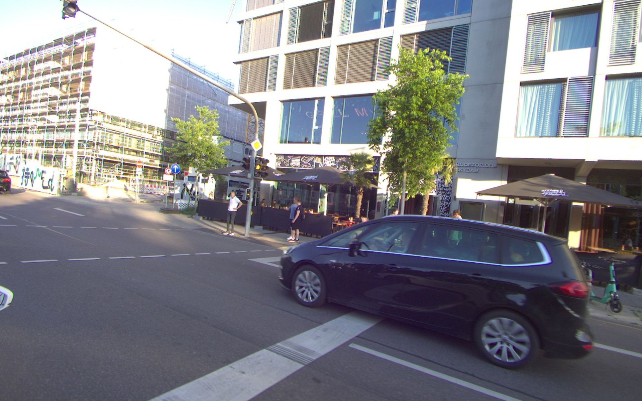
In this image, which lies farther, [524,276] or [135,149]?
[135,149]

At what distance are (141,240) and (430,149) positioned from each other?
9.11 meters

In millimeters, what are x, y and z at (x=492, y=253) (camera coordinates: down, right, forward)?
(545, 2165, 4214)

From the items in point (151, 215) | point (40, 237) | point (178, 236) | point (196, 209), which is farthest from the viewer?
point (196, 209)

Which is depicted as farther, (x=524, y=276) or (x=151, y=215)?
(x=151, y=215)

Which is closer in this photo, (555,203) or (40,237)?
(40,237)

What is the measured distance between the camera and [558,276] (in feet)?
12.0

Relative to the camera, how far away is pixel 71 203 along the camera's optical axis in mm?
21721

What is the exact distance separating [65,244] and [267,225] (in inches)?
361

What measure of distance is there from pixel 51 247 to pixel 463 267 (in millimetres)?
8402

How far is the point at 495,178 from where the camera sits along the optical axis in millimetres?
16566

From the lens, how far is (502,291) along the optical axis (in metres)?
3.81

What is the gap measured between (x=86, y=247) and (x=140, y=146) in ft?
158

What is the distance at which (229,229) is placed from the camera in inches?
555

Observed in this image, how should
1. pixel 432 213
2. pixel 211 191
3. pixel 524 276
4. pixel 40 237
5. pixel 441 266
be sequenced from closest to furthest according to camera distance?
pixel 524 276, pixel 441 266, pixel 40 237, pixel 432 213, pixel 211 191

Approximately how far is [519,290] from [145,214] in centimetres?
2003

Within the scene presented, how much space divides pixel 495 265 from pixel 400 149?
25.4ft

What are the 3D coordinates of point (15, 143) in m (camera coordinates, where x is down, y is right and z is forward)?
(-10.77, -52.18, 56.08)

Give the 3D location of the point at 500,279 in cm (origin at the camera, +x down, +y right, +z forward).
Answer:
(78, 204, 378)

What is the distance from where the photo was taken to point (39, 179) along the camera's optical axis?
27.5 m

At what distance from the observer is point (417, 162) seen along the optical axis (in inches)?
393

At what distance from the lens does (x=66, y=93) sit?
5522 cm

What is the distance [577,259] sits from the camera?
366 centimetres
